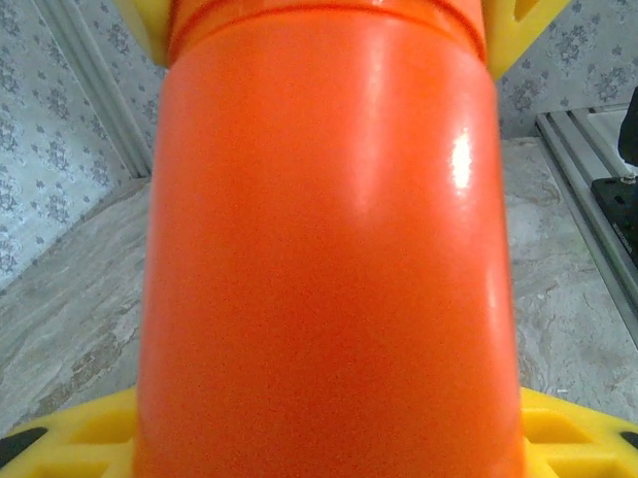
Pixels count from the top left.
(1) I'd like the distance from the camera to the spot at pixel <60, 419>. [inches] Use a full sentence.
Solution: The camera is separated from the spot at pixel <60, 419> by 2.6 inches.
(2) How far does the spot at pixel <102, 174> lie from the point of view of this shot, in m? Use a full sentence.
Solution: In this image, the depth of the spot at pixel <102, 174> is roughly 0.742 meters.
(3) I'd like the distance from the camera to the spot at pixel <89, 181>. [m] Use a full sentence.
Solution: The range from the camera to the spot at pixel <89, 181> is 0.713 meters.
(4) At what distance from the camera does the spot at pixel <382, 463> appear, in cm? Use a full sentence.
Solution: Measured from the camera, the spot at pixel <382, 463> is 4.5 centimeters away.
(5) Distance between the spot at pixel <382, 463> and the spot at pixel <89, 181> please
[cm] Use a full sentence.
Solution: distance from the spot at pixel <382, 463> to the spot at pixel <89, 181> is roughly 79.5 centimeters
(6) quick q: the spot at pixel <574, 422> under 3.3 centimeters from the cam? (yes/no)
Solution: No
